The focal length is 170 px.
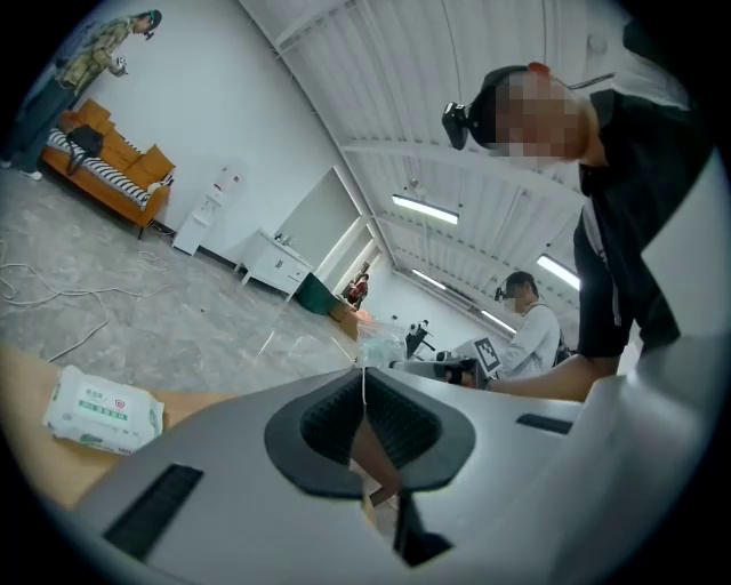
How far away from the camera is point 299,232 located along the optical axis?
10.551 feet

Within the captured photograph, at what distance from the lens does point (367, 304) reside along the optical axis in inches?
205.80

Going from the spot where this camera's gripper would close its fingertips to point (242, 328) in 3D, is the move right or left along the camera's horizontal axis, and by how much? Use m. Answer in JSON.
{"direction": "left", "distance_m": 1.162}

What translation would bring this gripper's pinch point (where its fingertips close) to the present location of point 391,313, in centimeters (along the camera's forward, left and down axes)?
(487.8, -79.1, 71.7)

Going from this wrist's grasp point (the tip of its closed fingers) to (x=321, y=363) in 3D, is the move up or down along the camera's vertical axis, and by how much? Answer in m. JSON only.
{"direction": "down", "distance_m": 0.869}

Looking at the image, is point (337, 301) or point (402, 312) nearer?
point (337, 301)

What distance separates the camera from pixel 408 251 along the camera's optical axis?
5.218 m

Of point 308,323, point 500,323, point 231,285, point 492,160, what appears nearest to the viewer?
point 492,160

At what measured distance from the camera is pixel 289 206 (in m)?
2.718

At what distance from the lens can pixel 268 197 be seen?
2354 mm

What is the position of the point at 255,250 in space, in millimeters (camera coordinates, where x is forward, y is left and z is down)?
(2402, 1690, -571)

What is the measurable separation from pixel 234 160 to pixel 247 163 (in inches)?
7.62

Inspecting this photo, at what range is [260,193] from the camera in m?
2.232

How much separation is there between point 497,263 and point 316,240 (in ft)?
12.436

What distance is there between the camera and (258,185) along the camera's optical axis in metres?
2.138

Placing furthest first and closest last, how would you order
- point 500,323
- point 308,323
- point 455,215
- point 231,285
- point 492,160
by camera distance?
point 500,323 > point 308,323 > point 455,215 > point 231,285 > point 492,160

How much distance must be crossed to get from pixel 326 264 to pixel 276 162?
2.491m

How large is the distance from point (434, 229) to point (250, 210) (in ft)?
11.525

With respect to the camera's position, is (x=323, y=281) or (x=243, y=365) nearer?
(x=243, y=365)

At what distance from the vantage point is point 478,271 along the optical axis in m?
3.646

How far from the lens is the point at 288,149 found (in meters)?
2.132

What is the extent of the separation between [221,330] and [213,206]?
160.7cm

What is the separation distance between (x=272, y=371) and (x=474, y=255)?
12.433ft

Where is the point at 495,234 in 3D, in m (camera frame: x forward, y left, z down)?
(2.432, -2.206, -0.887)

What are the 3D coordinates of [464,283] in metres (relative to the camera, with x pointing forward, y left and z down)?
(4.468, -2.827, -0.098)

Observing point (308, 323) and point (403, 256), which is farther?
point (403, 256)

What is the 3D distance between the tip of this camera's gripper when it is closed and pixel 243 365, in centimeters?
139.9
